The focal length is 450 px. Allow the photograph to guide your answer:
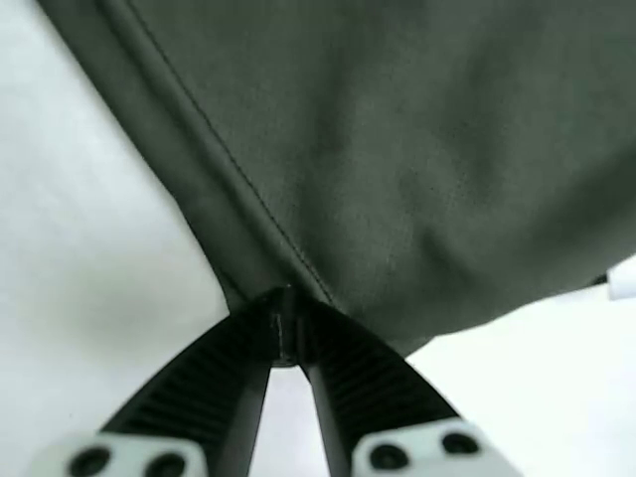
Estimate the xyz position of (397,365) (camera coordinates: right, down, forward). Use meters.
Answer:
(0.019, 0.028, 0.096)

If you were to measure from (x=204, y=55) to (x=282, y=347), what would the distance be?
0.076 metres

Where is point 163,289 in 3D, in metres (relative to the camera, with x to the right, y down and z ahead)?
(-0.040, 0.016, 0.125)

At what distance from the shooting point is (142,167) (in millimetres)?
113

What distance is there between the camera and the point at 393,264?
0.409 feet

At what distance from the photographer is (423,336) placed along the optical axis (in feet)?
0.425

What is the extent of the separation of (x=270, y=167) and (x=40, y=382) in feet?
0.315

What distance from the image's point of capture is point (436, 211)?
121 millimetres

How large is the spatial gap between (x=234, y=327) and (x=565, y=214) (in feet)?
0.299

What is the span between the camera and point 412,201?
0.121 m

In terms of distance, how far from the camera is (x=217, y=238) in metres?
0.123

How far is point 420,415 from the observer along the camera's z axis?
82mm

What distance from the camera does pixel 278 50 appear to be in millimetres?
111

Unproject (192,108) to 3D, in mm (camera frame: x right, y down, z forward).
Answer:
(-29, -31, 112)

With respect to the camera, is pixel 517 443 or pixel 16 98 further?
pixel 517 443

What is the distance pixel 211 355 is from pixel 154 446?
1.13 inches

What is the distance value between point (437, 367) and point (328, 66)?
0.091m

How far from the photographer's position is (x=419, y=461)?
0.069 metres

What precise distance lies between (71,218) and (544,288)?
0.415ft
